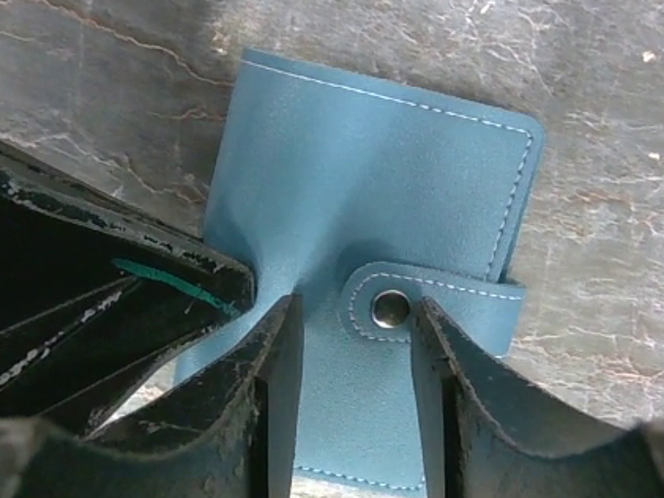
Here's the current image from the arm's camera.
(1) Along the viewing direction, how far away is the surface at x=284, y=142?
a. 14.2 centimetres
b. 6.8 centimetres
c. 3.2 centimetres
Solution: a.
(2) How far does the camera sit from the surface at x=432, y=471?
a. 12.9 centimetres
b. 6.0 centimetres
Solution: a.
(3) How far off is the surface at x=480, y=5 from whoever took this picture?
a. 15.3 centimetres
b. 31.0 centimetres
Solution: a.
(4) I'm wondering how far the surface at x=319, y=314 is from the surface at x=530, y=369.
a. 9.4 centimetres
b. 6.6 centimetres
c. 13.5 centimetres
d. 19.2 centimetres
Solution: b.
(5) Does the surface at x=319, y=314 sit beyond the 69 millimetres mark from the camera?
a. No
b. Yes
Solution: b.
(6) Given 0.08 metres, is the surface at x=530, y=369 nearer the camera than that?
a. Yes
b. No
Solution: b.
